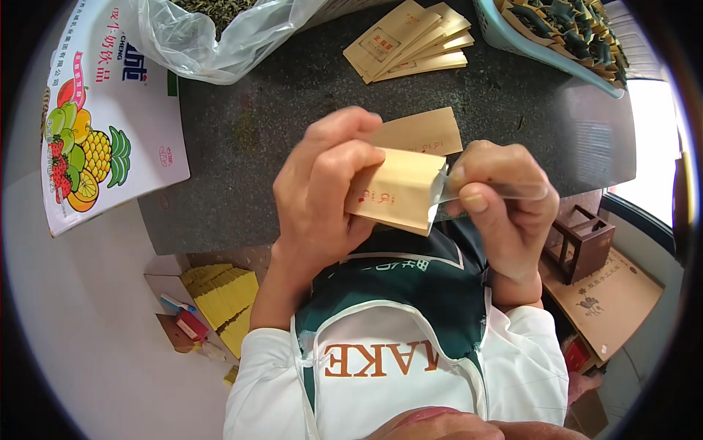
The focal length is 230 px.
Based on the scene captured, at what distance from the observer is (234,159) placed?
0.273m

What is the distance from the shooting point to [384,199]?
134 mm

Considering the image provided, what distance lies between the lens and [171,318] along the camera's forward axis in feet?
2.885

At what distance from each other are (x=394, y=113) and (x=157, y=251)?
559 mm

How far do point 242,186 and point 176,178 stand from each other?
11.7 cm

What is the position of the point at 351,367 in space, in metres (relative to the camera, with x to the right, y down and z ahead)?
(0.003, 0.147, 0.174)

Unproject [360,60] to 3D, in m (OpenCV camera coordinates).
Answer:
(0.014, -0.168, 0.210)

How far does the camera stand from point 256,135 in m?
0.258

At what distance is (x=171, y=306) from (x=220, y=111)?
1.335 m

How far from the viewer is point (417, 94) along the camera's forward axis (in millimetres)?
215

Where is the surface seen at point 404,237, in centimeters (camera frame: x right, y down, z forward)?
(8.6, 4.0, 33.1)

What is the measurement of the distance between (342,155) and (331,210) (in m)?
0.033

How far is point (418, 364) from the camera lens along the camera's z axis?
16.3 cm

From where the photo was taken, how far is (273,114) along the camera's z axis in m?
0.247

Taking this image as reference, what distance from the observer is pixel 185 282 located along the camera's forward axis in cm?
118.3

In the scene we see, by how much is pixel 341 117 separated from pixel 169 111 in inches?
11.86

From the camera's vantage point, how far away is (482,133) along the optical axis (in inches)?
8.46
